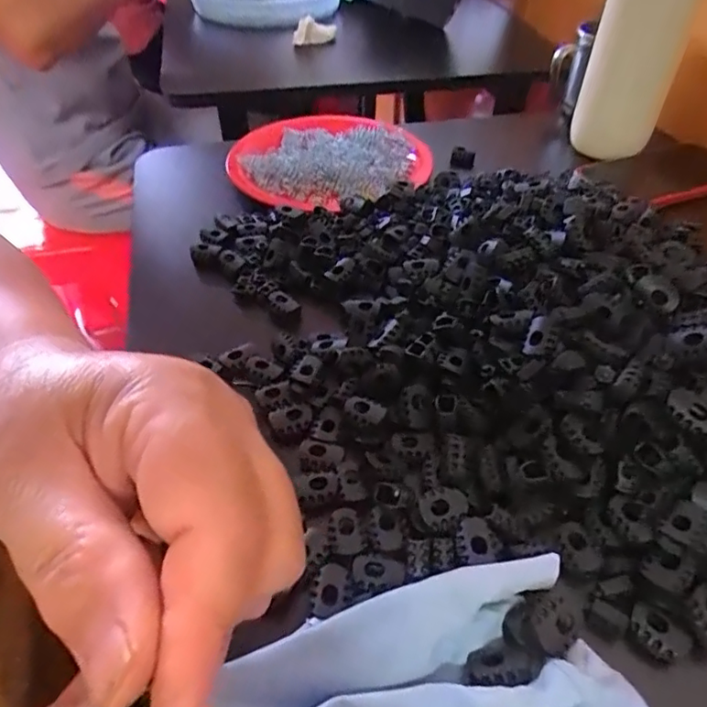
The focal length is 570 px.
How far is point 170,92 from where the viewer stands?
858 mm

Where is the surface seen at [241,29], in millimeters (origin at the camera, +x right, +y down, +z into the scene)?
(-156, -450, 792)

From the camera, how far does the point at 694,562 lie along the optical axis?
22.4 centimetres

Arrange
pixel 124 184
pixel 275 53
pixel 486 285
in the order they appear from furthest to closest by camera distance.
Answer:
pixel 124 184, pixel 275 53, pixel 486 285

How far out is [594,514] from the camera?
24.0 centimetres

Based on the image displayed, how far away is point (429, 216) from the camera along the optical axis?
0.367 metres

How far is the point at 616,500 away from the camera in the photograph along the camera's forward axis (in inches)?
9.41

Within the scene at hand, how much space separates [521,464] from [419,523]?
5.1 centimetres

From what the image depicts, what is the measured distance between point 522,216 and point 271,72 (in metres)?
0.551

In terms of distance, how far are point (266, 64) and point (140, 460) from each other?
756mm

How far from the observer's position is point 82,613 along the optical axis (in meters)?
0.113

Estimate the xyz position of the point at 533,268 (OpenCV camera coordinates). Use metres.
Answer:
(0.096, -0.045, 0.305)

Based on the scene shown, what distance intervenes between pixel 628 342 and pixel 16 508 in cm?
24.6

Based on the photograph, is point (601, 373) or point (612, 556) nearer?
point (612, 556)

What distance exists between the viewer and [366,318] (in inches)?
12.58

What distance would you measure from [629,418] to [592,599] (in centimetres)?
7.6

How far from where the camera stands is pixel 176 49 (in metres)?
0.811

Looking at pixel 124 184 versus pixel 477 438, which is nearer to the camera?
pixel 477 438

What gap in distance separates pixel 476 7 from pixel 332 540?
2.868 ft

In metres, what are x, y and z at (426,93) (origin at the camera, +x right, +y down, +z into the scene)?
(0.091, -0.325, 0.712)

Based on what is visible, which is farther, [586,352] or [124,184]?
[124,184]

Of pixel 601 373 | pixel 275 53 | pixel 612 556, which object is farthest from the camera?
pixel 275 53

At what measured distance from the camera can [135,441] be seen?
0.126m
